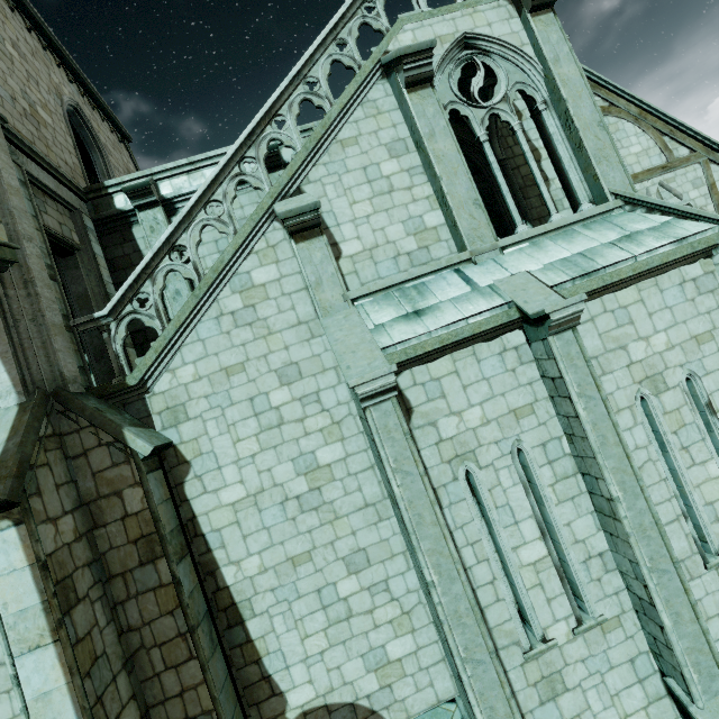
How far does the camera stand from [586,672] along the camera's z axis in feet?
18.7

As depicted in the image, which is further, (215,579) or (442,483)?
(215,579)

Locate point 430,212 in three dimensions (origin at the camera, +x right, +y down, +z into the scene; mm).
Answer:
(1464, -3009, 7379)

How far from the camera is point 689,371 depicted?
638 cm

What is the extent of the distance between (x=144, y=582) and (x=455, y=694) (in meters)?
5.74

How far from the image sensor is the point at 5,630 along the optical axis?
14.7ft

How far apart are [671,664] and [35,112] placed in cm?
1679

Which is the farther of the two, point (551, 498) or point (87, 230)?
point (87, 230)

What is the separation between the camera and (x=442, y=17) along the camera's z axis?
25.1ft

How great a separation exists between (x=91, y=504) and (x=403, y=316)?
5.85 m

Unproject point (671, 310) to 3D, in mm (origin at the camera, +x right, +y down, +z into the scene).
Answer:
(5627, -882, 6488)

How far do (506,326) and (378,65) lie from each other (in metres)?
6.11

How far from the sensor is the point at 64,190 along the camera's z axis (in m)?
8.34

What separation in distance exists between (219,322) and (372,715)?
7516 mm

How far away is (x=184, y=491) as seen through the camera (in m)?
6.43

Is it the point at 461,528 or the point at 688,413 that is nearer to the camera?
the point at 461,528

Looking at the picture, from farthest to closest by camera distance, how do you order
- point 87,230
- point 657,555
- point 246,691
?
point 87,230 > point 246,691 > point 657,555

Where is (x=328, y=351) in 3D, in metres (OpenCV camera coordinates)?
(-0.59, -0.16, 6.91)

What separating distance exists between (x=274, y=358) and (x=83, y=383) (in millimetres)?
3447

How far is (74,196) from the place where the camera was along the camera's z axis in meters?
8.71

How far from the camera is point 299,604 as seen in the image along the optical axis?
6395 millimetres

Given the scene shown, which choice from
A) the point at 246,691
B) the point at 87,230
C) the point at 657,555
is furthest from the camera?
the point at 87,230

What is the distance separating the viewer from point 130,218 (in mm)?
9320
